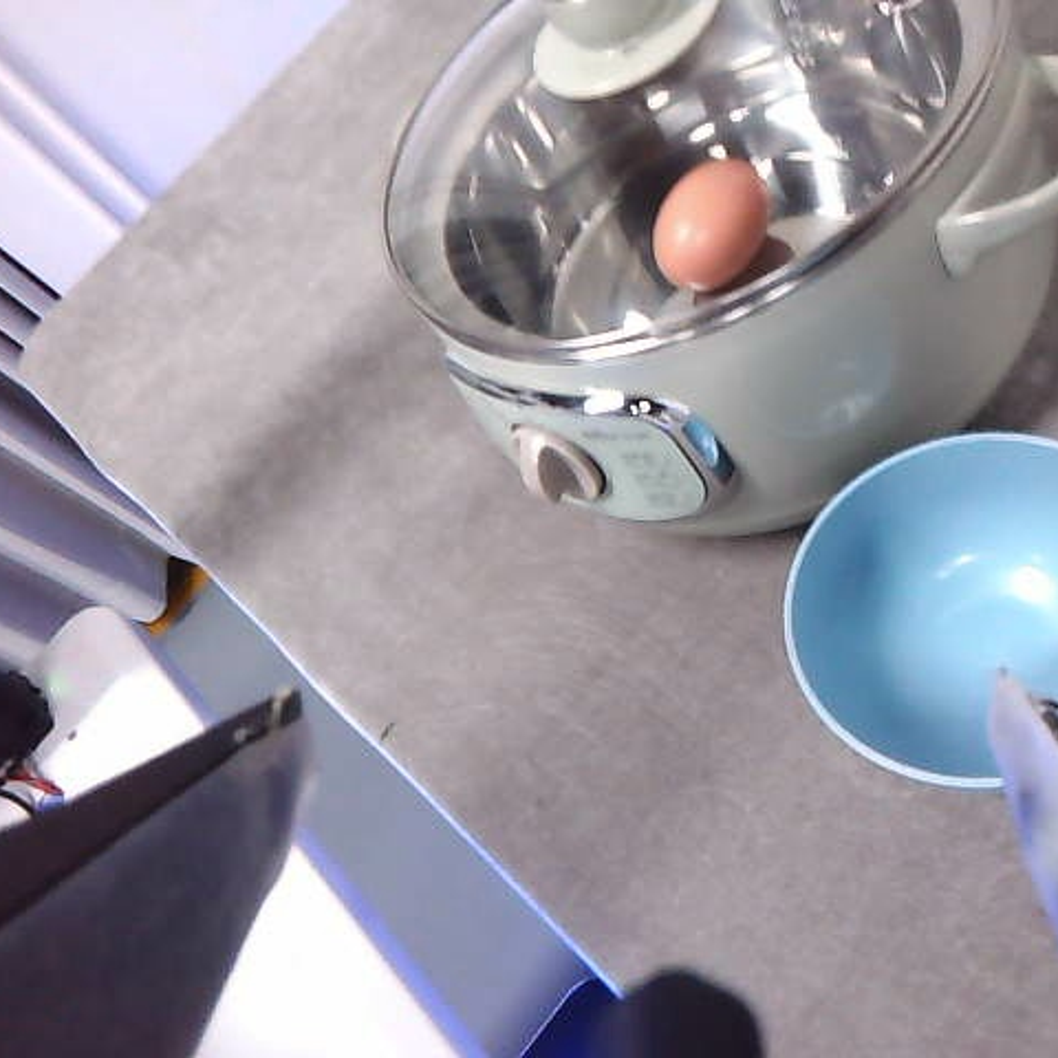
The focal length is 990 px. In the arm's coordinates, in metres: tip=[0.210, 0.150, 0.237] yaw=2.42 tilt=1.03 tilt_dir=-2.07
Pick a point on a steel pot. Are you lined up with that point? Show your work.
Steel pot: pixel (640, 402)
Where the gripper would land, going straight down: (911, 1017)
Gap right in the image: about -0.047 m
Gap up in the image: about 0.167 m
Image right, in the arm's axes = (cos(yaw), sin(yaw)) = (cos(2.42), sin(2.42)) = (-0.751, 0.661)
Image up, in the arm's axes = (-sin(yaw), cos(yaw)) = (-0.661, -0.751)
Move = gap right * image right + gap up * image up = -0.047 * (-0.751, 0.661) + 0.167 * (-0.661, -0.751) = (-0.075, -0.156) m
New position = tip + move = (0.210, 0.150) + (-0.075, -0.156) = (0.135, -0.006) m
Distance to move = sqrt((-0.075)^2 + (-0.156)^2) = 0.173 m
Lined up (within 0.02 m)? 0.173 >= 0.02, so no
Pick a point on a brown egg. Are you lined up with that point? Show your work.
Brown egg: pixel (710, 225)
Where the gripper would land, going straight down: (911, 1017)
Gap right in the image: about -0.026 m
Gap up in the image: about 0.274 m
Image right, in the arm's axes = (cos(yaw), sin(yaw)) = (cos(2.42), sin(2.42)) = (-0.751, 0.661)
Image up, in the arm's axes = (-sin(yaw), cos(yaw)) = (-0.661, -0.751)
Move = gap right * image right + gap up * image up = -0.026 * (-0.751, 0.661) + 0.274 * (-0.661, -0.751) = (-0.162, -0.223) m
New position = tip + move = (0.210, 0.150) + (-0.162, -0.223) = (0.048, -0.073) m
Distance to move = sqrt((-0.162)^2 + (-0.223)^2) = 0.276 m
Lined up (within 0.02 m)? 0.276 >= 0.02, so no
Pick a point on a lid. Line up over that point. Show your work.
Lid: pixel (527, 188)
Where the gripper would land, going straight down: (911, 1017)
Gap right in the image: about -0.110 m
Gap up in the image: about 0.331 m
Image right, in the arm's axes = (cos(yaw), sin(yaw)) = (cos(2.42), sin(2.42)) = (-0.751, 0.661)
Image up, in the arm's axes = (-sin(yaw), cos(yaw)) = (-0.661, -0.751)
Move = gap right * image right + gap up * image up = -0.110 * (-0.751, 0.661) + 0.331 * (-0.661, -0.751) = (-0.136, -0.321) m
New position = tip + move = (0.210, 0.150) + (-0.136, -0.321) = (0.074, -0.171) m
Distance to move = sqrt((-0.136)^2 + (-0.321)^2) = 0.349 m
Already lined up (within 0.02 m)? 0.349 >= 0.02, so no
